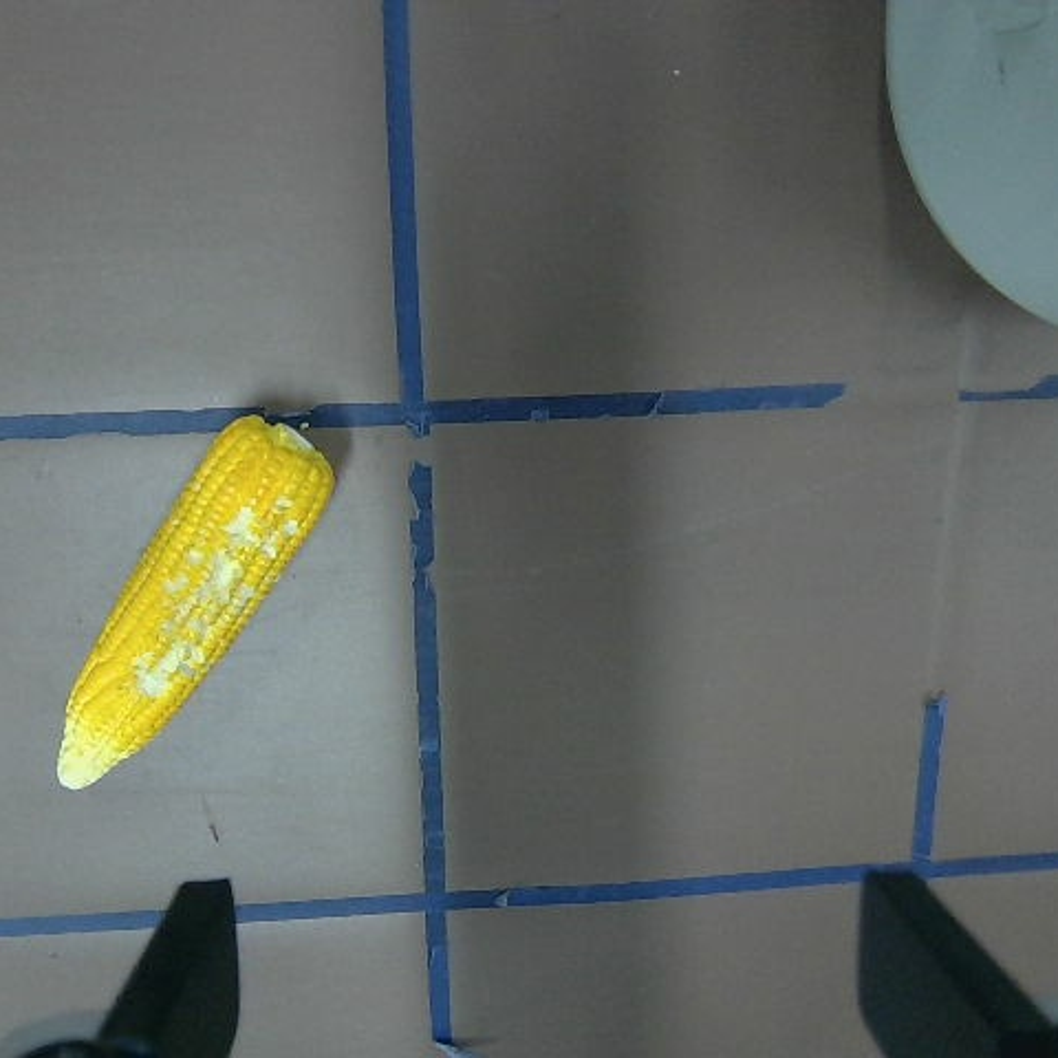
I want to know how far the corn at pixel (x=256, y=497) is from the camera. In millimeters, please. Roughly 391 millimeters
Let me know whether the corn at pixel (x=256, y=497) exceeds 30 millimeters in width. Yes
